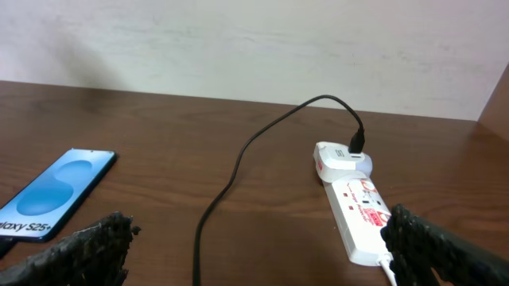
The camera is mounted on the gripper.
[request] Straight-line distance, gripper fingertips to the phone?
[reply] 30.2 centimetres
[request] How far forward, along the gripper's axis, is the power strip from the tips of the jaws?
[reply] 16.5 centimetres
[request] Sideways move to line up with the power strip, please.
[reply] 12.5 centimetres to the right
